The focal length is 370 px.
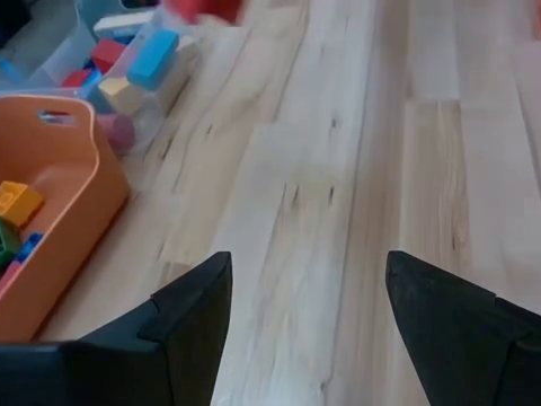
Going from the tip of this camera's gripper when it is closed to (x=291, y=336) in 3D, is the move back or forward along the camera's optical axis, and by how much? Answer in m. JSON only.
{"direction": "forward", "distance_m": 0.108}

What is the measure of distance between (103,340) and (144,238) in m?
0.24

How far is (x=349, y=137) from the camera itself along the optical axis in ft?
1.00

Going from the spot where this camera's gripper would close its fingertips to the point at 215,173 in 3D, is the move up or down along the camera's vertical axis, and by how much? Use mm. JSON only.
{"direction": "up", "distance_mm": 45}

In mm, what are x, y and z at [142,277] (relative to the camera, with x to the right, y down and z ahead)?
(-93, 55, 266)

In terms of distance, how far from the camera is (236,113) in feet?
1.17

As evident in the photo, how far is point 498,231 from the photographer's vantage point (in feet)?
0.75

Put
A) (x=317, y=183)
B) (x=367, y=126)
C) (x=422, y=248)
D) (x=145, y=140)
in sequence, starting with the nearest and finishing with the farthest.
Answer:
(x=422, y=248), (x=317, y=183), (x=367, y=126), (x=145, y=140)

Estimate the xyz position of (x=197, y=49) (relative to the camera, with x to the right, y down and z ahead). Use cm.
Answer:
(-8.6, -18.3, 43.5)

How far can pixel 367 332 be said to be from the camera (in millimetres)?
209

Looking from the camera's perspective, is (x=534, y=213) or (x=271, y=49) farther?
(x=271, y=49)

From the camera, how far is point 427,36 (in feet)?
1.19

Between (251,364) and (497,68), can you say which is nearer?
(251,364)

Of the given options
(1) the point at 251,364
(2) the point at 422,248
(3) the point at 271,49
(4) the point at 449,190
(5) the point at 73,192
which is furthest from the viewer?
(3) the point at 271,49

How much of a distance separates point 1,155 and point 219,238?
0.22 metres

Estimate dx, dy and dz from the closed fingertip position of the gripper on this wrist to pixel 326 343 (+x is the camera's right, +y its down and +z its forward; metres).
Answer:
(0.021, 0.062, 0.102)

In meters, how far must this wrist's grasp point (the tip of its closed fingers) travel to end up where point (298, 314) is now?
0.12

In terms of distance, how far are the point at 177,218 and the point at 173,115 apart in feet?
0.44

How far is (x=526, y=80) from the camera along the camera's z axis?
29.9cm

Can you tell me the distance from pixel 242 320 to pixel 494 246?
6.44 inches

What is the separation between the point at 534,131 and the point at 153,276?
0.987ft

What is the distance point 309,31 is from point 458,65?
170 millimetres

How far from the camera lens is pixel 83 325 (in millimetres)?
252

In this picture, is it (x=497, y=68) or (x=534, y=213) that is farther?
(x=497, y=68)

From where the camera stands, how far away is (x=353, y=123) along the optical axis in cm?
31.4

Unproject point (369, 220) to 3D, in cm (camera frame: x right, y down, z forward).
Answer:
(6.9, 1.2, 25.4)

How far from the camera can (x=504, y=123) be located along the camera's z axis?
278mm
